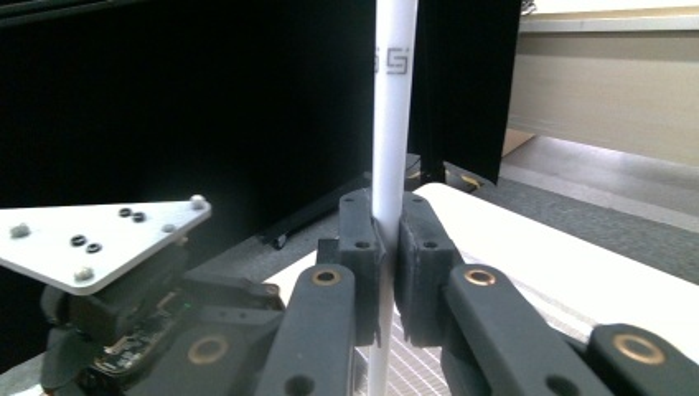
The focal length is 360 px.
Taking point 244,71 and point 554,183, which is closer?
point 244,71

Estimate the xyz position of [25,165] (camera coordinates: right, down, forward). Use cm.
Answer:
(-83.0, -7.9, 91.4)

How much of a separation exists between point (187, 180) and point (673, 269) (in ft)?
5.331

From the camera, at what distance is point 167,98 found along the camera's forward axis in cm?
105.8

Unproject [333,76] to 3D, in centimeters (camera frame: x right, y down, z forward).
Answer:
(-5.8, -47.1, 140.6)

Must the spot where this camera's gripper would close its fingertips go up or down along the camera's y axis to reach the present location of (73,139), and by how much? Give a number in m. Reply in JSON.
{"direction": "up", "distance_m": 0.160}

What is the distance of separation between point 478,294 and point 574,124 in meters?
1.690

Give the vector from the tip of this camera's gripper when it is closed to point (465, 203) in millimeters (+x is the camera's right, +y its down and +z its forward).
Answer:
(179, 5, 463)

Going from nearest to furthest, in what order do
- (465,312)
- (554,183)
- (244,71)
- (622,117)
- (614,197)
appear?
(465,312) < (244,71) < (622,117) < (614,197) < (554,183)

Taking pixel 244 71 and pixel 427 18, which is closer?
pixel 244 71

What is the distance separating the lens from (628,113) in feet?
4.222

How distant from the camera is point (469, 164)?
1.549m

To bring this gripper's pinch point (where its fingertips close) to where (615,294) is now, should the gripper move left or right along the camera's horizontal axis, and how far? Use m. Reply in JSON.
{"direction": "right", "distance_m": 0.281}

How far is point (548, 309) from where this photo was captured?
15.15 inches

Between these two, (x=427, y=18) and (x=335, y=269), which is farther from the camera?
(x=427, y=18)

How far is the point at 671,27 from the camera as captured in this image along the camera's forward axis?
107.5cm

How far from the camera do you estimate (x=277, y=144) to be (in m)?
1.360

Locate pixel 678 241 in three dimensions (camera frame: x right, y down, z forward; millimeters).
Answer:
(1164, 159, 1255)

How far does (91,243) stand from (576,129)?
67.17 inches

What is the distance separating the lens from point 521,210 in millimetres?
1561

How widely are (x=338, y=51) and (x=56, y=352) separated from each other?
1381mm

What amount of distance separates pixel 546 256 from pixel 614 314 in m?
0.097

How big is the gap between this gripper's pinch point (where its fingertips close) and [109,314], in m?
0.124

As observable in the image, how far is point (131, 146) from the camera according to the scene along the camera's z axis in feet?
3.424

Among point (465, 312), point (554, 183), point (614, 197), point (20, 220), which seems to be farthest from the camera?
point (554, 183)

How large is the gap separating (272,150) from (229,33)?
424 mm

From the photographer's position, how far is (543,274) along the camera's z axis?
0.425m
